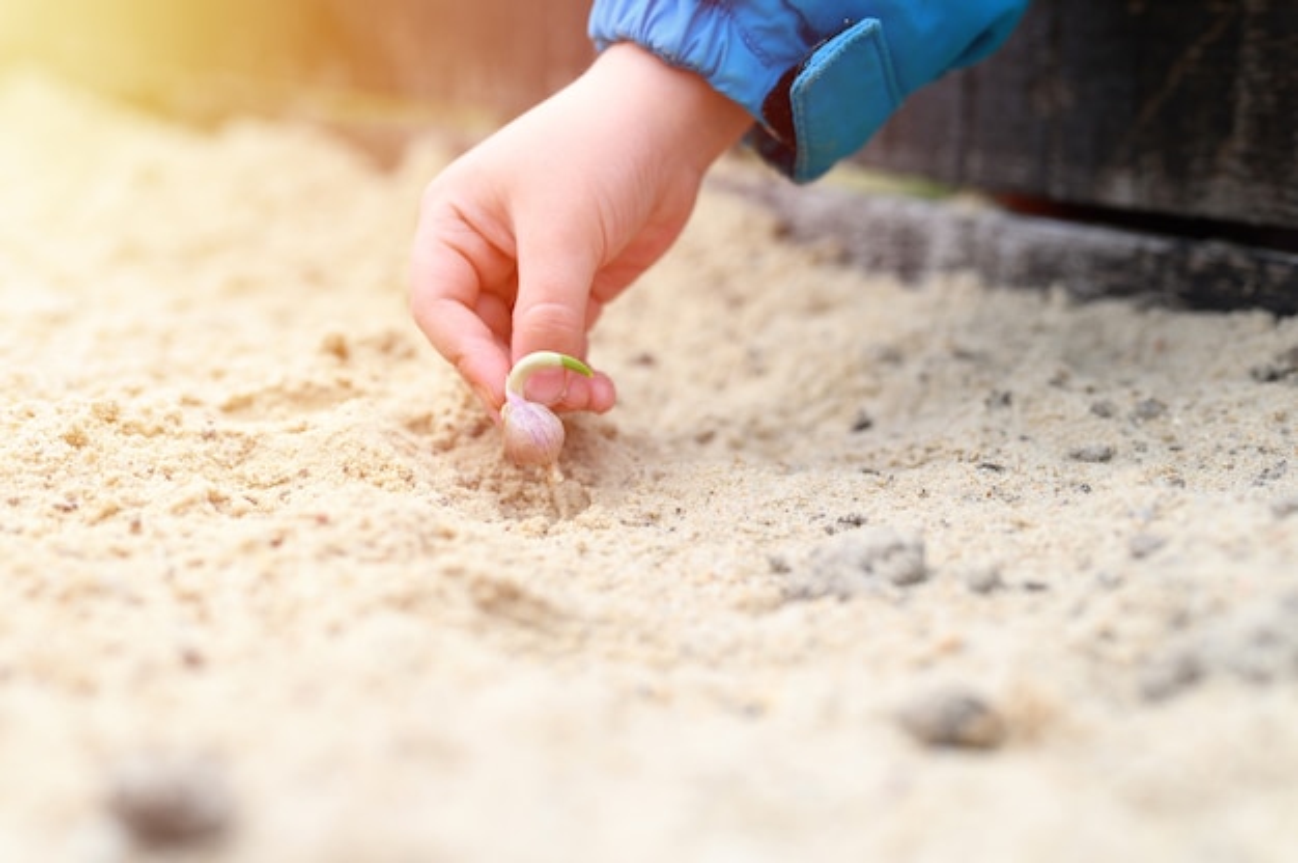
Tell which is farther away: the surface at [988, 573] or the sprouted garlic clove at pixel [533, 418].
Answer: The sprouted garlic clove at pixel [533, 418].
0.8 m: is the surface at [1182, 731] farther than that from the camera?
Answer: No.
